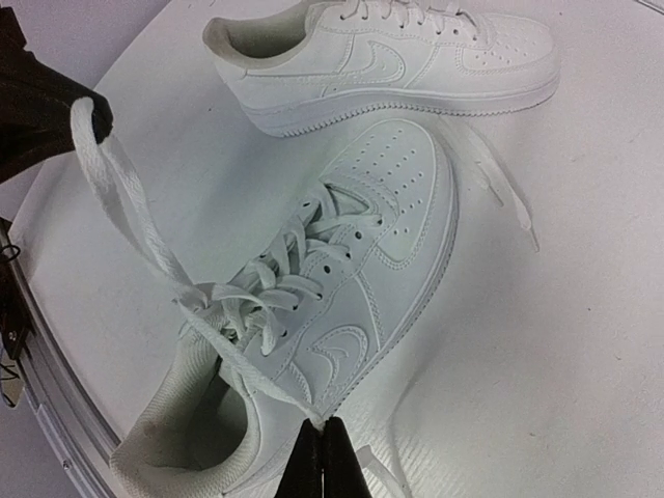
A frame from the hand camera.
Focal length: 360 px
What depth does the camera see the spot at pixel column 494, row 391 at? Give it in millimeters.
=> That's 199 mm.
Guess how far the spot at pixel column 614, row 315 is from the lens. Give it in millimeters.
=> The spot at pixel column 614, row 315 sits about 184 mm away.
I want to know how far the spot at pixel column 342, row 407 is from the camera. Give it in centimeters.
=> Roughly 23 cm.
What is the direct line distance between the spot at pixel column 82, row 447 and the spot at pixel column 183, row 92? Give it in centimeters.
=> 42 cm or so.
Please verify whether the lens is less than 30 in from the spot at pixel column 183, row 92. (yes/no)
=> Yes.
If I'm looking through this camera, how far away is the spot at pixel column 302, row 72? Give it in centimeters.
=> Maybe 23 cm.
